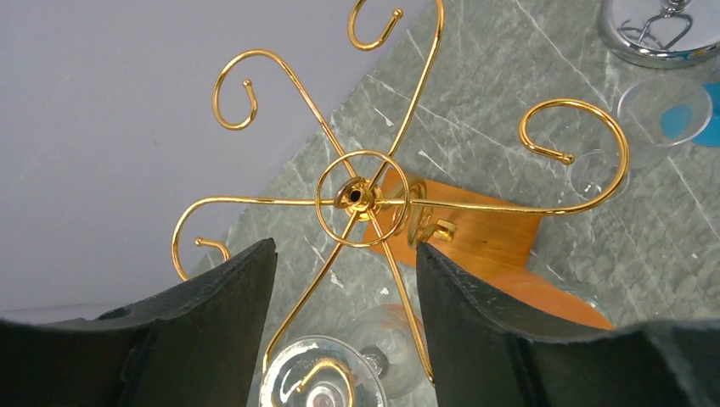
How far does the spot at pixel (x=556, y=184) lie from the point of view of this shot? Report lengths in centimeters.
That's 46.2 centimeters.

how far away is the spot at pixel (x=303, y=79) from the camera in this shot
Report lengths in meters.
The camera is 0.524 meters from the spot at pixel (x=303, y=79).

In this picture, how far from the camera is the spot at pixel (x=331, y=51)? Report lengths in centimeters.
Depth: 51.9 centimeters.

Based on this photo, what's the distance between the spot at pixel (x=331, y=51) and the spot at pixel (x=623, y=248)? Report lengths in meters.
Around 0.450 meters.

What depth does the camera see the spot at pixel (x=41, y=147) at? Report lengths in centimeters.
About 36.9 centimeters from the camera.

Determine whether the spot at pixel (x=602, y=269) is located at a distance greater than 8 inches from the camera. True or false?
true

